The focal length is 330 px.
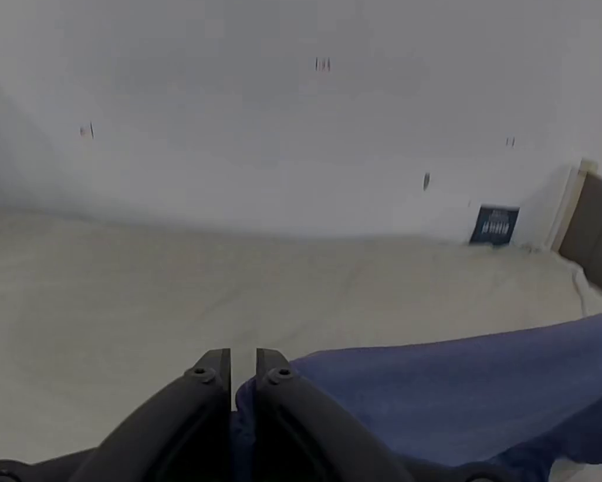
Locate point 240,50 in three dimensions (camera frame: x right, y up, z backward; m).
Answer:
(-0.135, 0.460, -0.707)

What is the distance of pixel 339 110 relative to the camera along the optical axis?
803mm

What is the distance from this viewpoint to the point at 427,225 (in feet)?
3.263

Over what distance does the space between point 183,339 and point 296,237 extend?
1.592 ft

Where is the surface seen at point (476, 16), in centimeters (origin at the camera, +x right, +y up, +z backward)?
(50.2, 57.4, -68.7)

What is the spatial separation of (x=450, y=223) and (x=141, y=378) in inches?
37.00

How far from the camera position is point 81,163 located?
2.665ft

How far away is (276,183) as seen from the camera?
0.891m

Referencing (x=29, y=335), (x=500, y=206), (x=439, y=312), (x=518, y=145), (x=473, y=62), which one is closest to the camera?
(x=29, y=335)

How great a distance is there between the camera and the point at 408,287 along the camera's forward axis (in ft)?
2.494

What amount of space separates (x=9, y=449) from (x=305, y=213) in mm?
863

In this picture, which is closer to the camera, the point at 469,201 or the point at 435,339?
the point at 435,339

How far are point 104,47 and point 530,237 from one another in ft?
4.890

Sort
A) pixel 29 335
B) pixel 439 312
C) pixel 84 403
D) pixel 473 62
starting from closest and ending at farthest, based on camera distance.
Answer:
pixel 84 403 → pixel 29 335 → pixel 439 312 → pixel 473 62

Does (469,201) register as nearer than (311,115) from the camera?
No

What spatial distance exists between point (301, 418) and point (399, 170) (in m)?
0.901

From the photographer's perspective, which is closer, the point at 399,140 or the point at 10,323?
the point at 10,323

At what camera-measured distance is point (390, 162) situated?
34.86 inches

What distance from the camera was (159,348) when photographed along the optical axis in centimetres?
50.6

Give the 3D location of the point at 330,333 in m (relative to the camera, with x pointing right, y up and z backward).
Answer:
(0.058, -0.171, -0.603)

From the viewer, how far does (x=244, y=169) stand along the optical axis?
865mm

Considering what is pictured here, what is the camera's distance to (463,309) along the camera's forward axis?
0.699 metres

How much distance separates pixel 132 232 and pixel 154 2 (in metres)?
0.610
